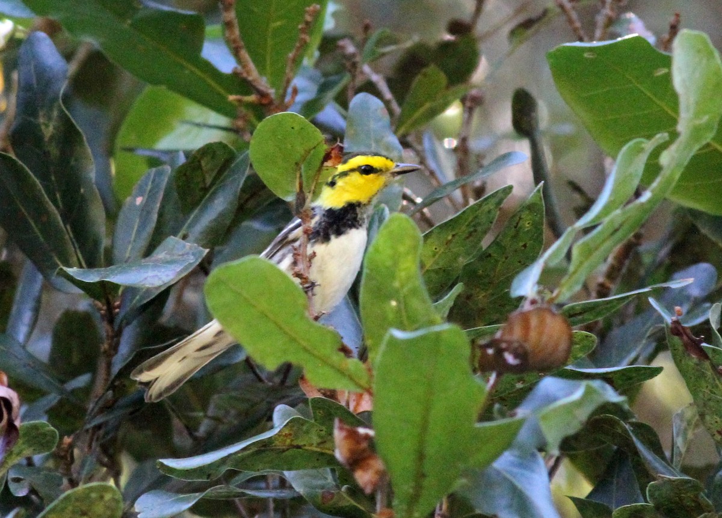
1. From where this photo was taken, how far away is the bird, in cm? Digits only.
39.4
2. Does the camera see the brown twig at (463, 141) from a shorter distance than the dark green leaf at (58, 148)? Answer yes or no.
no
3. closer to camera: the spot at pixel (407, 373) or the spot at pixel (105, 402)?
spot at pixel (407, 373)
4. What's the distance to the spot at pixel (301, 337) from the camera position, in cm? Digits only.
25.2
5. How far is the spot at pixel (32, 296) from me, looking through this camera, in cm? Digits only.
38.3
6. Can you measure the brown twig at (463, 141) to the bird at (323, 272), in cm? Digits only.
7.9
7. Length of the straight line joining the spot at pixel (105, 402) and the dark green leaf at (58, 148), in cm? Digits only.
7.2
